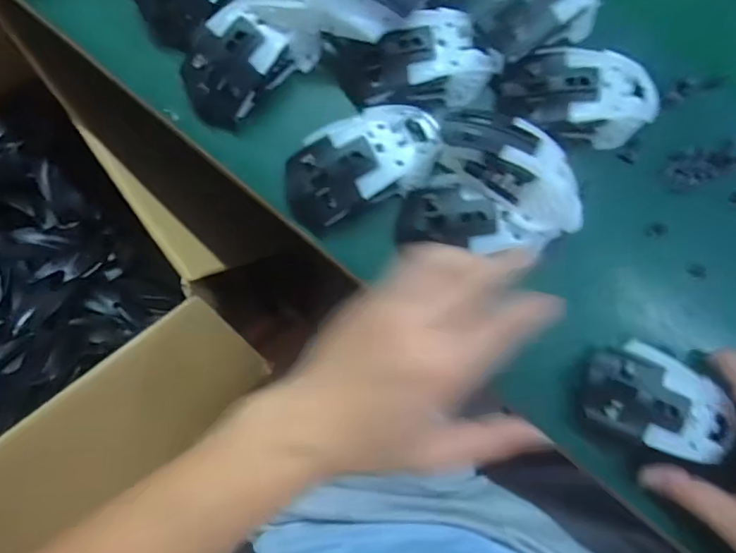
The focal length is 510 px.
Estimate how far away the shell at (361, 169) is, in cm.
36.2
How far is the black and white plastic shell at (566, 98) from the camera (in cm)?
37.6
